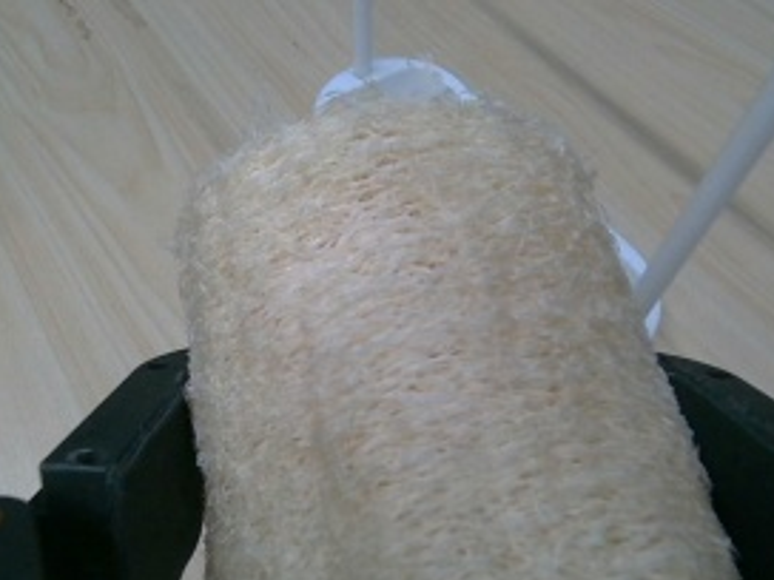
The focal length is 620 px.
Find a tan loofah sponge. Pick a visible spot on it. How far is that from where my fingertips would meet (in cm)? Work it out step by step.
Where the fingertips would meet: at (414, 388), depth: about 11.2 cm
Tan loofah sponge: at (433, 396), depth: about 6.1 cm
Ahead = object depth - fingertip depth = 6.1 - 11.2 = -5.1 cm
Right of the fingertips: about -0.2 cm
Down from the fingertips: about -0.3 cm
Straight-line distance = sqrt(ahead^2 + right^2 + down^2) = sqrt((-5.1)^2 + (-0.2)^2 + (-0.3)^2) = 5.1 cm
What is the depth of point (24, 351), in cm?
21.6
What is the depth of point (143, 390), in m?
0.082
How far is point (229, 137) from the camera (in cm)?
26.7
